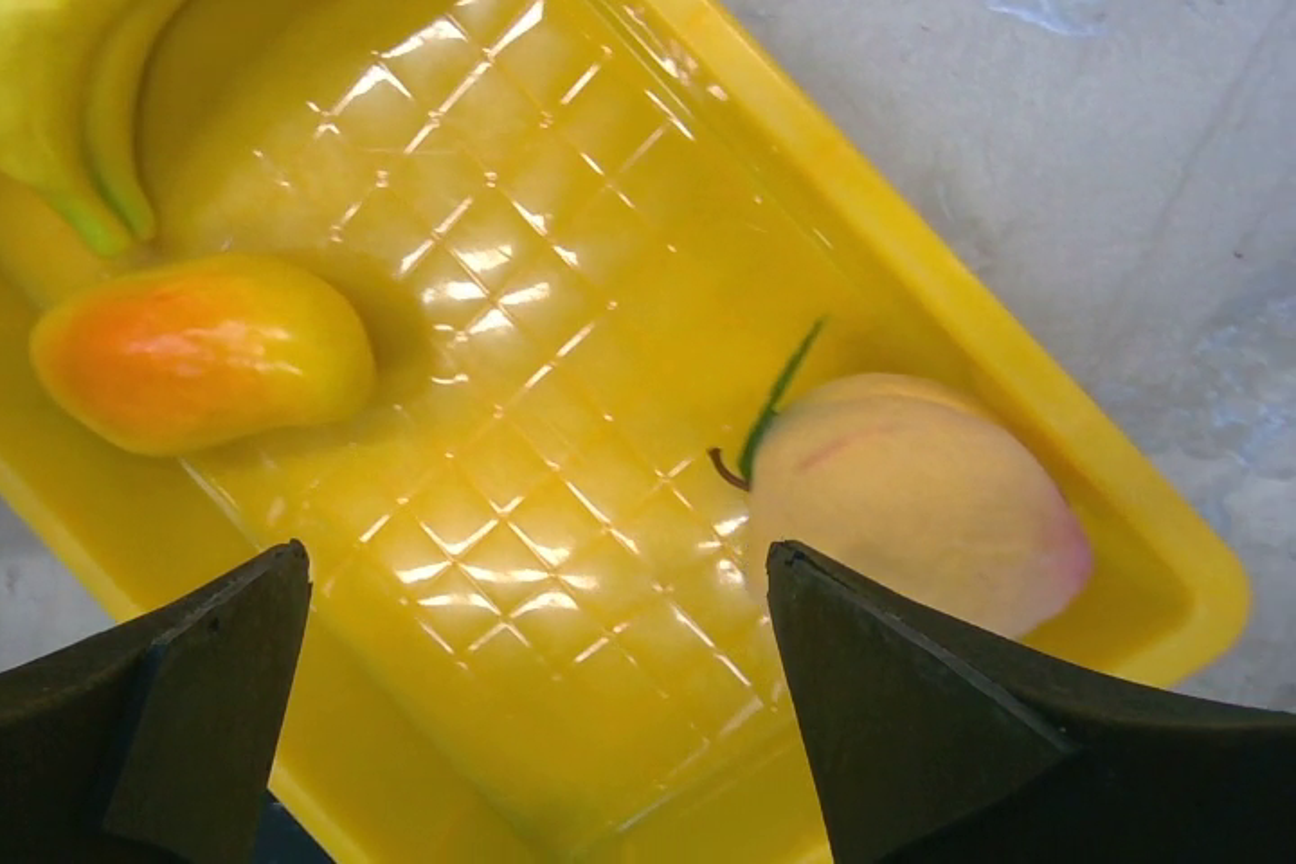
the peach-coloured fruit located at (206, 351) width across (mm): 56
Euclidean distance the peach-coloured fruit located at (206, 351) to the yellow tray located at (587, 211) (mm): 123
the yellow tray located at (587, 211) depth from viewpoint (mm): 245
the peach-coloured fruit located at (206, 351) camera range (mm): 229
